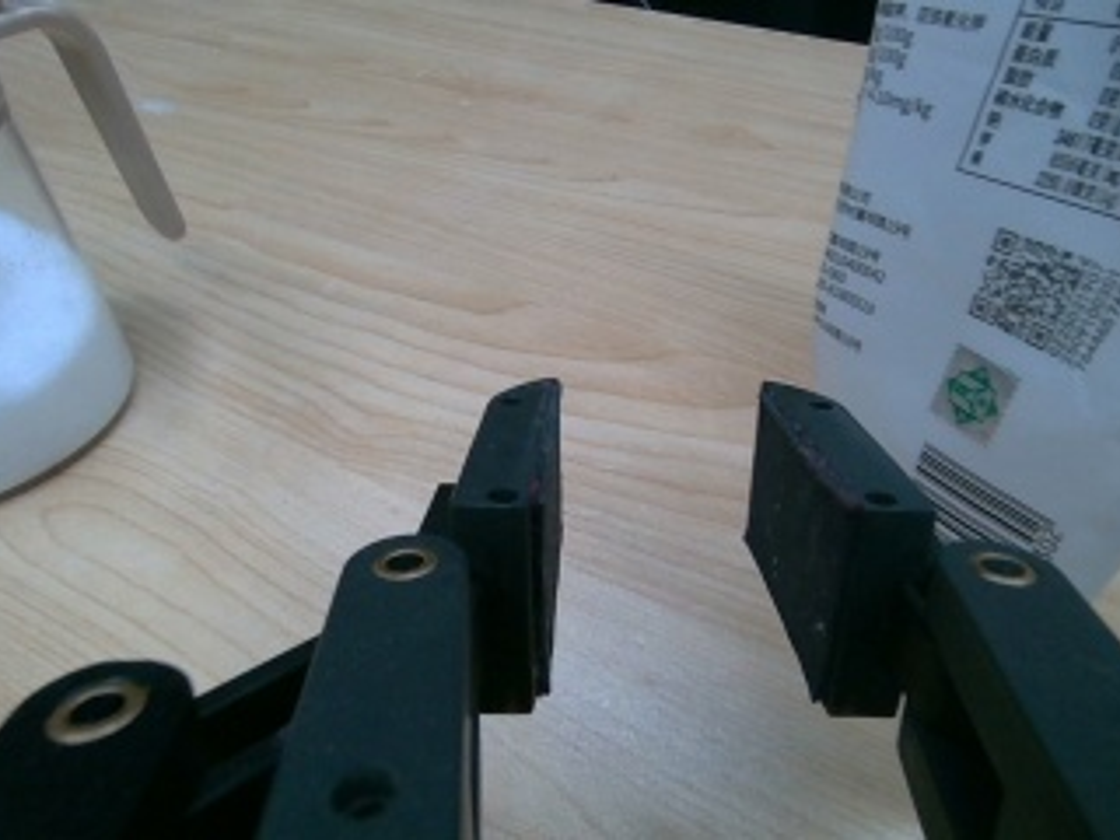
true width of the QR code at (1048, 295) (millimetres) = 14
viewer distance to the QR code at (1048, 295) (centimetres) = 11.0
